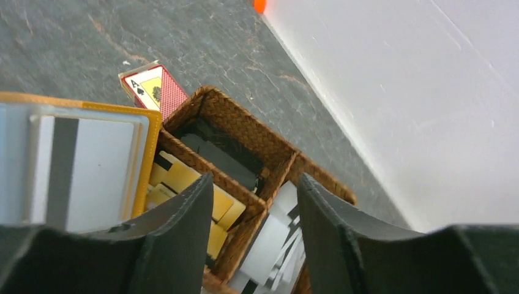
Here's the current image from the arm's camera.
By how much, and which way, is the basket at column 210, row 105 off to the side of the gripper in cm? A rough figure will do. The left/right gap between the gripper fingers and the basket at column 210, row 105 measures 7 centimetres to the left.
What distance is the basket at column 210, row 105 from the camera at in cm? A rough figure will do. Seen from the camera, the basket at column 210, row 105 lies at a depth of 37 centimetres.
